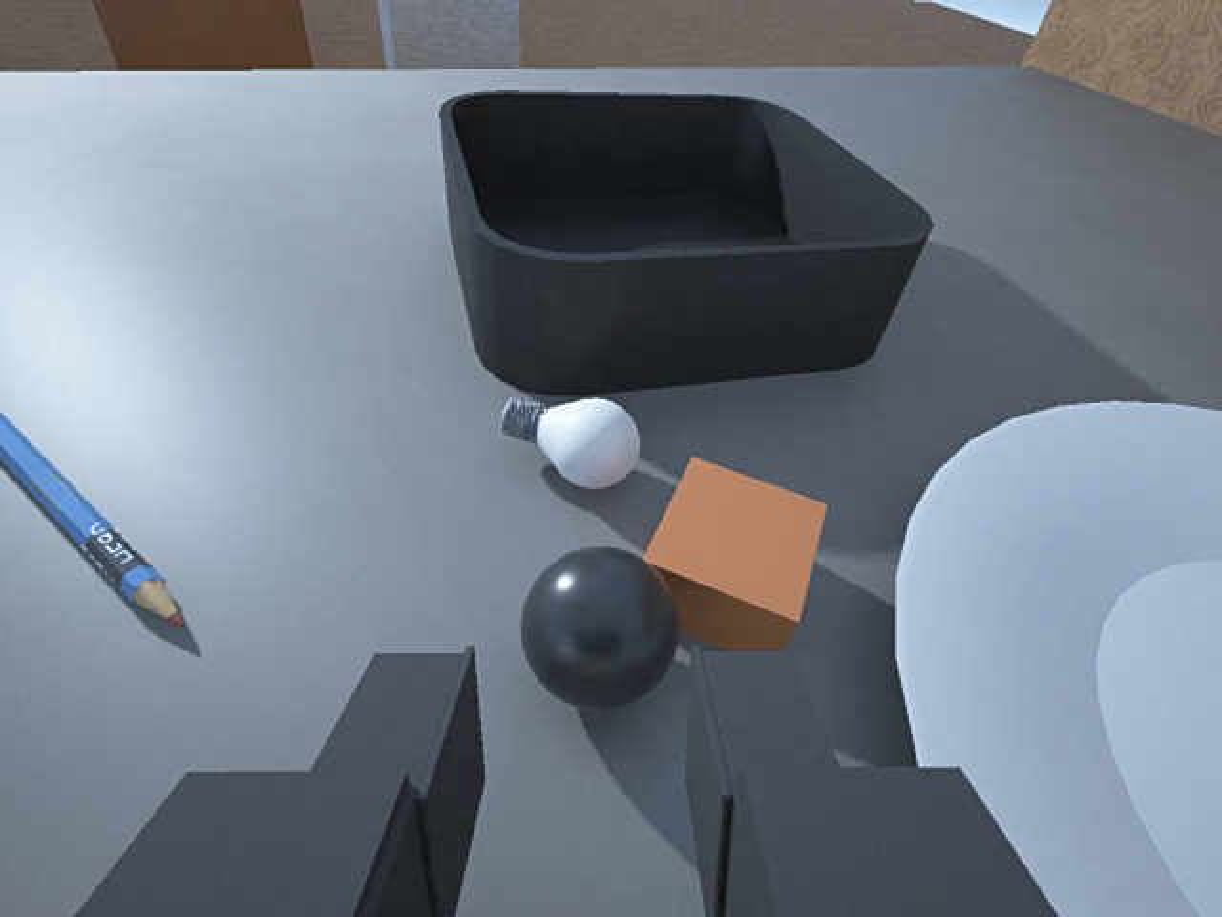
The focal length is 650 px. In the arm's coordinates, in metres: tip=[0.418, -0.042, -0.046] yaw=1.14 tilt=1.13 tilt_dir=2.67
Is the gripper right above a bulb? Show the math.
Bulb: pixel (577, 438)
Spot straight below the gripper: (567, 826)
Error right in the picture ≈ -0.002 m
Error up in the picture ≈ 0.087 m
Picture right, in the arm's axes = (cos(yaw), sin(yaw)) = (cos(1.14), sin(1.14)) = (0.418, 0.909)
Picture up, in the arm's axes = (-sin(yaw), cos(yaw)) = (-0.909, 0.418)
Move = error right · picture right + error up · picture up = -0.002 · (0.418, 0.909) + 0.087 · (-0.909, 0.418) = (-0.080, 0.035) m
New position = tip + move = (0.418, -0.042) + (-0.080, 0.035) = (0.338, -0.007) m
Distance to move = √((-0.080)² + 0.035²) = 0.087 m
Lined up (within 0.02 m)? 0.087 ≥ 0.02, so no
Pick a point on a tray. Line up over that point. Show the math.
Tray: pixel (667, 199)
Spot straight below the gripper: (567, 826)
Error right in the picture ≈ 0.039 m
Error up in the picture ≈ 0.291 m
Picture right, in the arm's axes = (cos(yaw), sin(yaw)) = (cos(1.14), sin(1.14)) = (0.418, 0.909)
Picture up, in the arm's axes = (-sin(yaw), cos(yaw)) = (-0.909, 0.418)
Move = error right · picture right + error up · picture up = 0.039 · (0.418, 0.909) + 0.291 · (-0.909, 0.418) = (-0.248, 0.157) m
New position = tip + move = (0.418, -0.042) + (-0.248, 0.157) = (0.170, 0.115) m
Distance to move = √((-0.248)² + 0.157²) = 0.294 m
Lined up already (within 0.02 m)? 0.294 ≥ 0.02, so no
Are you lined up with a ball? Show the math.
Ball: pixel (600, 627)
Spot straight below the gripper: (567, 826)
Error right in the picture ≈ 0.004 m
Error up in the picture ≈ 0.025 m
Picture right, in the arm's axes = (cos(yaw), sin(yaw)) = (cos(1.14), sin(1.14)) = (0.418, 0.909)
Picture up, in the arm's axes = (-sin(yaw), cos(yaw)) = (-0.909, 0.418)
Move = error right · picture right + error up · picture up = 0.004 · (0.418, 0.909) + 0.025 · (-0.909, 0.418) = (-0.021, 0.014) m
New position = tip + move = (0.418, -0.042) + (-0.021, 0.014) = (0.397, -0.028) m
Distance to move = √((-0.021)² + 0.014²) = 0.025 m
Lined up (within 0.02 m)? 0.025 ≥ 0.02, so no
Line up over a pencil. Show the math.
Pencil: pixel (86, 524)
Spot straight below the gripper: (567, 826)
Error right in the picture ≈ -0.119 m
Error up in the picture ≈ 0.061 m
Picture right, in the arm's axes = (cos(yaw), sin(yaw)) = (cos(1.14), sin(1.14)) = (0.418, 0.909)
Picture up, in the arm's axes = (-sin(yaw), cos(yaw)) = (-0.909, 0.418)
Move = error right · picture right + error up · picture up = -0.119 · (0.418, 0.909) + 0.061 · (-0.909, 0.418) = (-0.105, -0.083) m
New position = tip + move = (0.418, -0.042) + (-0.105, -0.083) = (0.313, -0.125) m
Distance to move = √((-0.105)² + (-0.083)²) = 0.134 m
Lined up already (within 0.02 m)? 0.134 ≥ 0.02, so no
